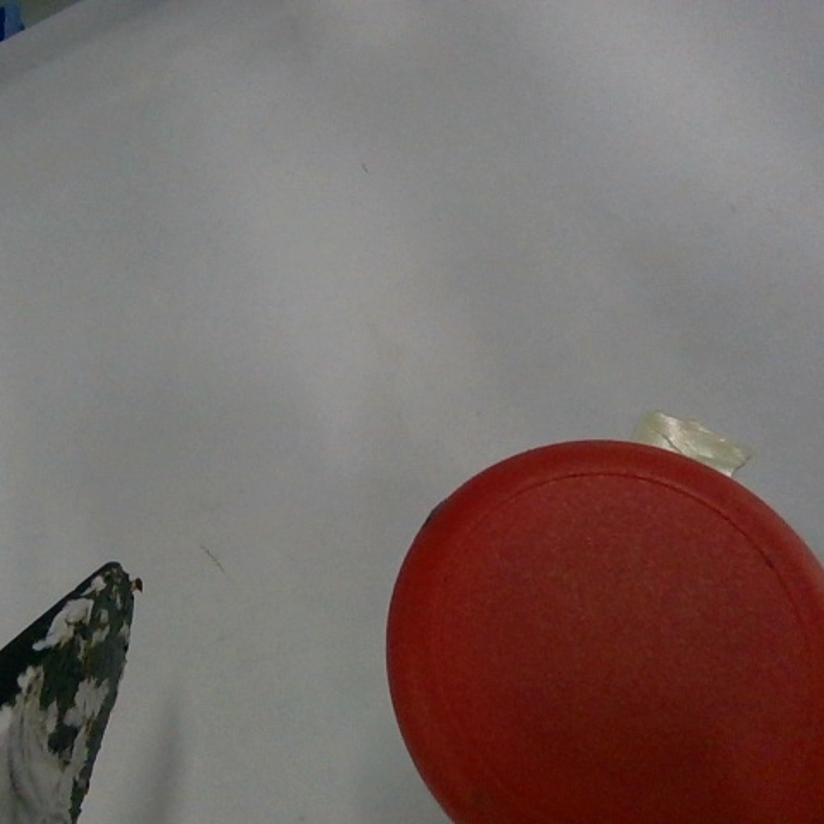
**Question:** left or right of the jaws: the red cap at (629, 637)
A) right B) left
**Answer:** A

